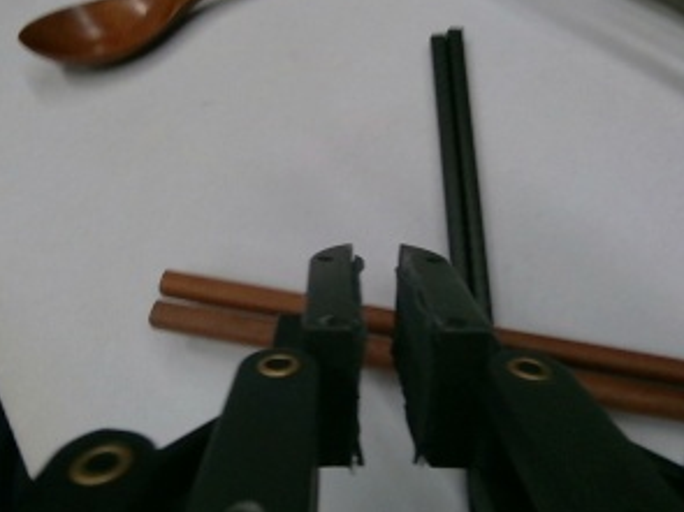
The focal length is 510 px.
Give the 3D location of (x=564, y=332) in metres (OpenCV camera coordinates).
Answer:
(0.060, 0.021, 0.138)

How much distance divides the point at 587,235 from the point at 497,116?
0.05m

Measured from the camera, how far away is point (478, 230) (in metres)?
0.15

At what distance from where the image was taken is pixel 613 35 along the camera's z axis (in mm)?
194

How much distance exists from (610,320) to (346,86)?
0.400 feet

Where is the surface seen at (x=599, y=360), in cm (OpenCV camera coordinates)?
(6.5, 2.6, 12.9)

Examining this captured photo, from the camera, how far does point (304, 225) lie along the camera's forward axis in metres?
0.16

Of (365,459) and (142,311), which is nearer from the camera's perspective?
(365,459)

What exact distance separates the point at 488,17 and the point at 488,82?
0.04 m

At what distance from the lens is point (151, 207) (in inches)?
6.79

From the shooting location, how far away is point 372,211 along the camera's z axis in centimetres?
16.3

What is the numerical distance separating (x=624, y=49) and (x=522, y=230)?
93 mm

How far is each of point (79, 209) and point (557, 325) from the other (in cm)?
16.0

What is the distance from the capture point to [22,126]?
201 millimetres

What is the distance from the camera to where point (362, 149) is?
0.18 meters

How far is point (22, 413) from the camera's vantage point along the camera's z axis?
140mm

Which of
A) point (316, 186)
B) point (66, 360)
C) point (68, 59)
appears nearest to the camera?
point (66, 360)

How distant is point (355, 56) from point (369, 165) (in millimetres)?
57

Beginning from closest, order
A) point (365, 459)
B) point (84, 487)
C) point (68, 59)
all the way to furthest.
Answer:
point (84, 487)
point (365, 459)
point (68, 59)

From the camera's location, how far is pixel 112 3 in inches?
8.46

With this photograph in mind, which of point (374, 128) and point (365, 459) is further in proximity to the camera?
point (374, 128)

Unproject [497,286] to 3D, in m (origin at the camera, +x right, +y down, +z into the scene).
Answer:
(0.045, 0.009, 0.147)

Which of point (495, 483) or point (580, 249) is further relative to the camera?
point (580, 249)
